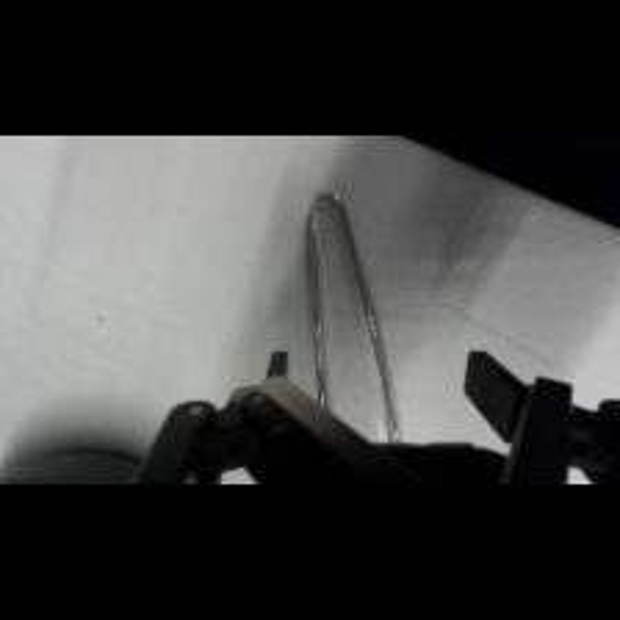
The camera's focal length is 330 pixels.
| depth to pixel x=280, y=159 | 22 cm. |
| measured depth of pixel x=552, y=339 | 25 cm. |
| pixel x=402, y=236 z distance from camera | 23 cm. |
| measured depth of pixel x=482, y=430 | 27 cm. |
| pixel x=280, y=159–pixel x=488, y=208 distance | 14 cm. |
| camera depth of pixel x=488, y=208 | 23 cm. |
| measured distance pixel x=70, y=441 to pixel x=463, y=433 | 32 cm. |
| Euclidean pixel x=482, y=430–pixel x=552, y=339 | 9 cm. |
